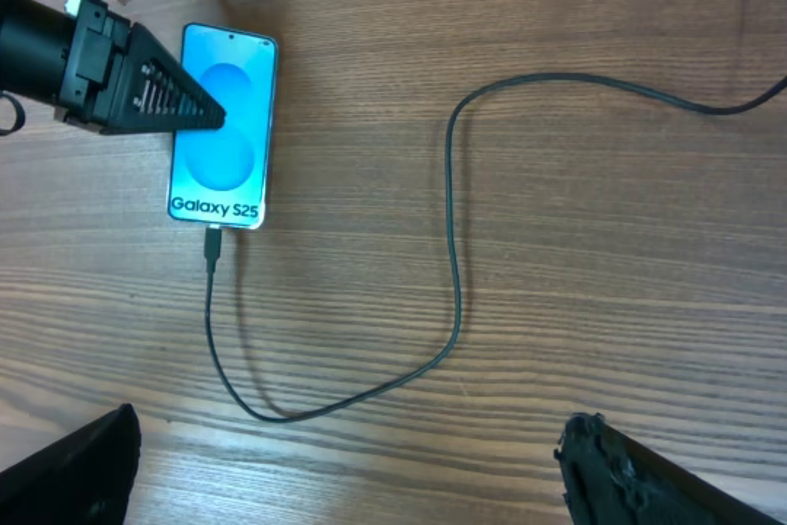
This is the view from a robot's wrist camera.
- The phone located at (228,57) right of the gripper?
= No
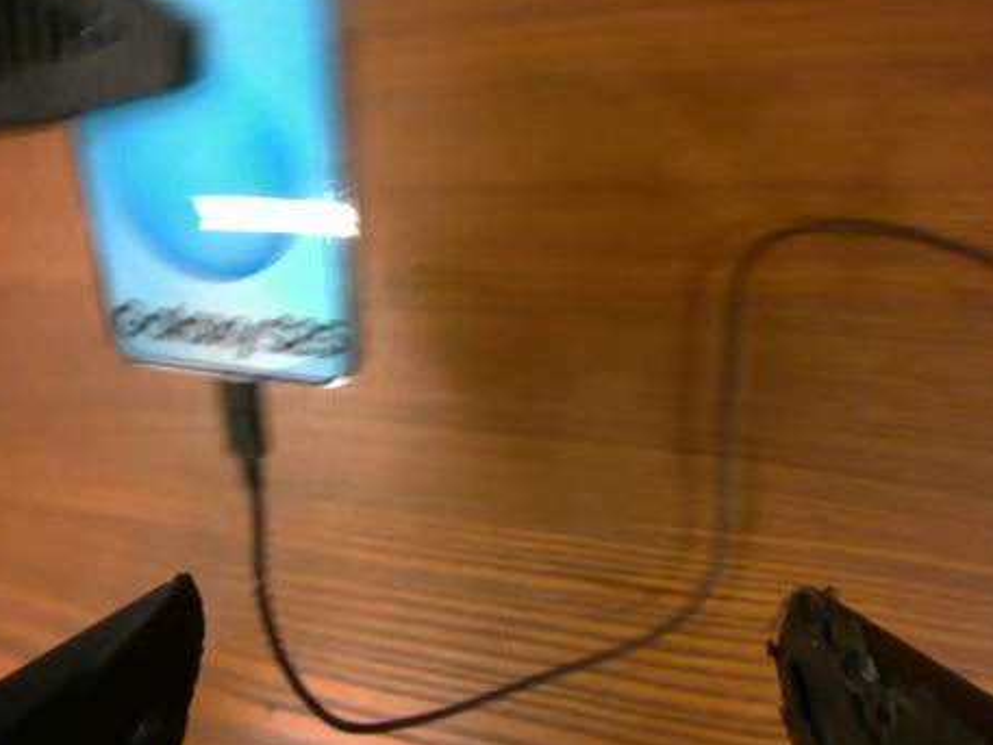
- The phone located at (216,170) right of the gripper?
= No
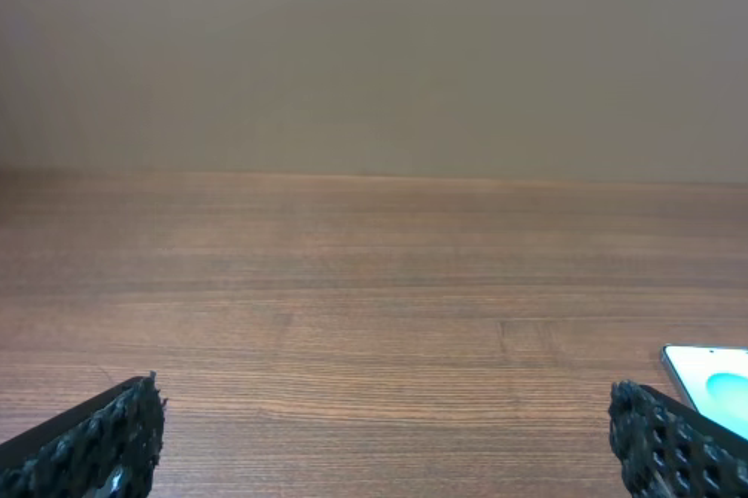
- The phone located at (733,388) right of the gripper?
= Yes
